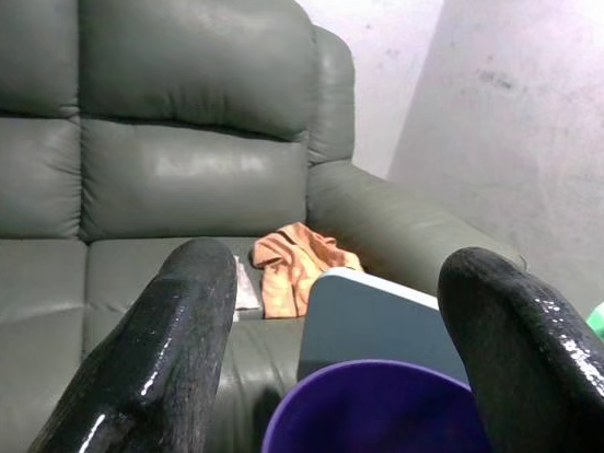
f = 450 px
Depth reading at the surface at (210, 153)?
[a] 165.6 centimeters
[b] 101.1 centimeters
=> b
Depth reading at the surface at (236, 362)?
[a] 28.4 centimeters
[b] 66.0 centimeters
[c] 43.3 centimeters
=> b
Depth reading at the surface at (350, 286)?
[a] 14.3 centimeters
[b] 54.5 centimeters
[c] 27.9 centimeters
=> b
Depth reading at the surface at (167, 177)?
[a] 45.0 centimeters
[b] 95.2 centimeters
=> b
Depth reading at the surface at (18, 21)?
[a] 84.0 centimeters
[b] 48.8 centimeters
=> a
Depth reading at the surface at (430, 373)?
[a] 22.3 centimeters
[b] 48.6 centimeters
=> b
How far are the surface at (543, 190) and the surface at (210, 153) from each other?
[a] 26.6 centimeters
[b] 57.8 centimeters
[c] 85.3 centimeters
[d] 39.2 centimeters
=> c
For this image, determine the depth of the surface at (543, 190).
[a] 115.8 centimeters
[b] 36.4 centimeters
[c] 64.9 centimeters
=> a
